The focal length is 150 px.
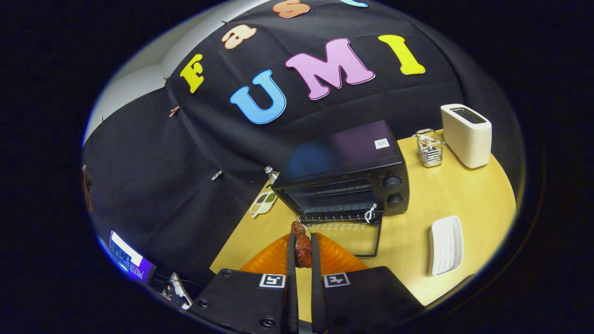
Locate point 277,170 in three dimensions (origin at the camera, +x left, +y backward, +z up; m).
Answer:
(0.164, -1.015, 0.021)

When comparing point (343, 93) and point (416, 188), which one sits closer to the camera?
point (416, 188)

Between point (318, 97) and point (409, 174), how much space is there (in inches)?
21.96

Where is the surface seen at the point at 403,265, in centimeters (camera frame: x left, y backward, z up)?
(-21.3, -20.3, -22.0)

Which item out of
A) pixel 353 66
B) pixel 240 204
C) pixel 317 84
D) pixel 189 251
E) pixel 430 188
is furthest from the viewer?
pixel 240 204

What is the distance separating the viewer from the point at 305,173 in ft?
1.185

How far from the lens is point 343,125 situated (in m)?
0.713

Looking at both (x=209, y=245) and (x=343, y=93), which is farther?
(x=209, y=245)

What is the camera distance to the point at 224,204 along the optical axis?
1.064 meters

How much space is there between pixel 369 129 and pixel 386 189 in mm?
209

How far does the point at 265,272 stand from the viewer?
0.069 meters

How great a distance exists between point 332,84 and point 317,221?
666 millimetres

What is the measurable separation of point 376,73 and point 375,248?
0.759m

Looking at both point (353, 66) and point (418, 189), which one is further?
point (353, 66)

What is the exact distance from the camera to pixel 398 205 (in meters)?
0.271

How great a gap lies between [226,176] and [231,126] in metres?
0.454

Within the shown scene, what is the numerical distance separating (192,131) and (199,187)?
1.655ft

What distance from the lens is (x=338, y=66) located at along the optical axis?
0.505 meters

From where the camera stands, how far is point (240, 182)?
1.121 metres

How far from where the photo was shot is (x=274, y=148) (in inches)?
36.17

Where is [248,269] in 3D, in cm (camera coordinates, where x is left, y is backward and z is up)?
(3.3, -7.1, -6.8)

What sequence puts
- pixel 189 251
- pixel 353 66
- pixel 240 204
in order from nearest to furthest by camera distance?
pixel 353 66
pixel 189 251
pixel 240 204

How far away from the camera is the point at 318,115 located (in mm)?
716
